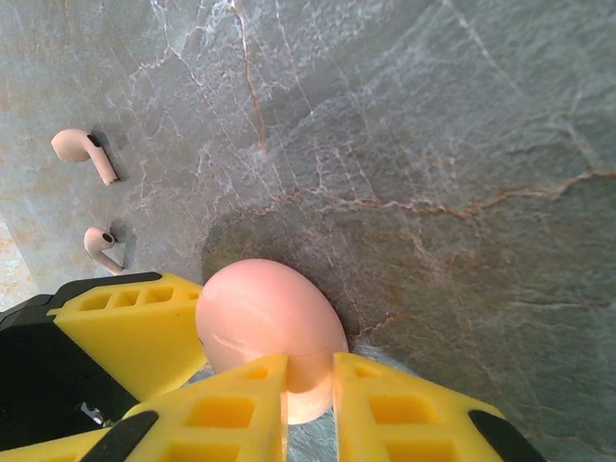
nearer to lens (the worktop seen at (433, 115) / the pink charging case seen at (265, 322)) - the worktop
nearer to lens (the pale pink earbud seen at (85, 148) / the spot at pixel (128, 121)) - the spot at pixel (128, 121)
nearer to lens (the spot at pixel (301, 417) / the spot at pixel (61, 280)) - the spot at pixel (301, 417)
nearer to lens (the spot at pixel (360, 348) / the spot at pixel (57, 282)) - the spot at pixel (360, 348)
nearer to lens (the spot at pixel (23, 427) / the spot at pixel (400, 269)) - the spot at pixel (400, 269)
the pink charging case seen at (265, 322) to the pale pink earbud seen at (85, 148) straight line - 5 in
